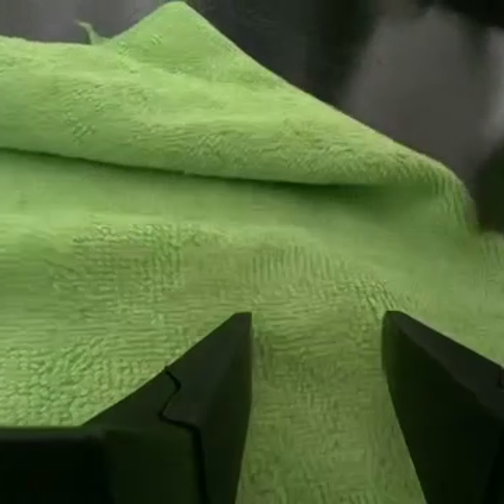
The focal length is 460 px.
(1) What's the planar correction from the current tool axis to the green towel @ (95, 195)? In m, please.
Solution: 0.065 left / 0.026 up
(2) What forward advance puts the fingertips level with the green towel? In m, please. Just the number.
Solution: 0.037
